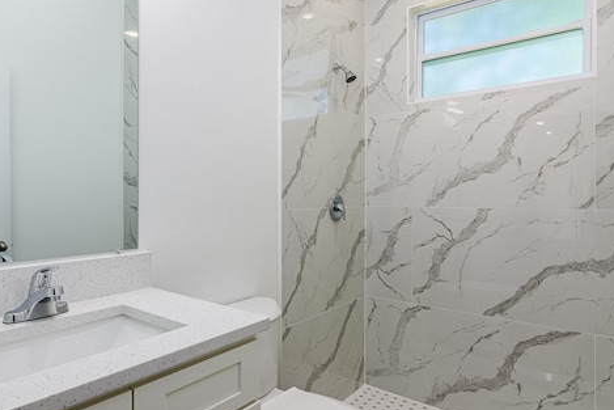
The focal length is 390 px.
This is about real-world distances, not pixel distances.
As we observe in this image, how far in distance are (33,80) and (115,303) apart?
0.70 m

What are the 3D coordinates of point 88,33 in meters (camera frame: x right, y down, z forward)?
(-0.71, -0.56, 1.19)

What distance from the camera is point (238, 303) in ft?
5.52

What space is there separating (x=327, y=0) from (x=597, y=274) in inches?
74.6

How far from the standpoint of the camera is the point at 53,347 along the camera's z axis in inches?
38.0

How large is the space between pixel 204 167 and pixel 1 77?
727 millimetres

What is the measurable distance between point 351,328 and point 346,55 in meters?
1.63

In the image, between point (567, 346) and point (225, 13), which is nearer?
point (225, 13)

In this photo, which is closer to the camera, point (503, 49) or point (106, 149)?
point (106, 149)

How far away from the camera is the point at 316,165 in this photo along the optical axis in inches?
84.1

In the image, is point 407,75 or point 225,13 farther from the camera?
point 407,75

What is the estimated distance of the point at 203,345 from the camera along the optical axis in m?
0.86

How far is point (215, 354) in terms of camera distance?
92 cm

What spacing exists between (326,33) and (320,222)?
1045mm

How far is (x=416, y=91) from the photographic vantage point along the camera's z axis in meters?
2.41

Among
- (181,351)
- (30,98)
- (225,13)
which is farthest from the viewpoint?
(225,13)

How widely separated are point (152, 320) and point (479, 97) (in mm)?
1959

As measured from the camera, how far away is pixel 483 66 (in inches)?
89.1

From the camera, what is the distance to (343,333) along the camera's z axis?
2374mm

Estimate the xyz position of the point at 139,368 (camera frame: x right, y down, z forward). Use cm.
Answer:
(-32, 31, 73)

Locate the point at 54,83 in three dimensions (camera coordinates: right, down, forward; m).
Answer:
(-0.77, -0.37, 1.11)

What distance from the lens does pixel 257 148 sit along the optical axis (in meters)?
1.81

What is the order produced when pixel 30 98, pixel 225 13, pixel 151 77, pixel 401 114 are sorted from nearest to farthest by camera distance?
1. pixel 30 98
2. pixel 151 77
3. pixel 225 13
4. pixel 401 114
